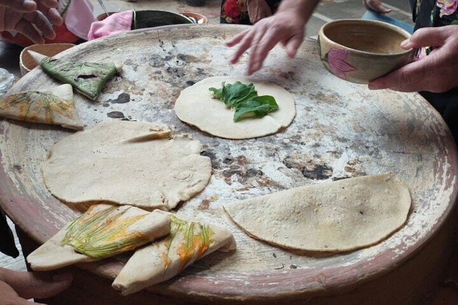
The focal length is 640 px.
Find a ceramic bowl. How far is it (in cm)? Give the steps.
Location: (361, 49)
Edges: (318, 47), (412, 50)
Size in the image = sqrt((412 - 318)**2 + (50 - 47)**2) = 94 px
Real size ~ 15.8 cm
Depth = focal length * real size / size in the image = 640 * 15.8 / 94 = 107.6 cm
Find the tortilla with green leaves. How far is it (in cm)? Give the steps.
Location: (224, 114)
Edges: (175, 105), (295, 112)
Size in the image = sqrt((295 - 175)**2 + (112 - 105)**2) = 120 px
Real size ~ 20.7 cm
Depth = focal length * real size / size in the image = 640 * 20.7 / 120 = 110.4 cm
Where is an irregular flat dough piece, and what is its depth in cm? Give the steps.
Location: (326, 213)
Edges: (237, 223), (409, 205)
Size in the image = sqrt((409 - 237)**2 + (223 - 205)**2) = 173 px
Real size ~ 24.7 cm
Depth = focal length * real size / size in the image = 640 * 24.7 / 173 = 91.4 cm
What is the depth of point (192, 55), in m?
1.271
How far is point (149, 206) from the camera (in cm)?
91.0
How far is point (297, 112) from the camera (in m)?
1.123
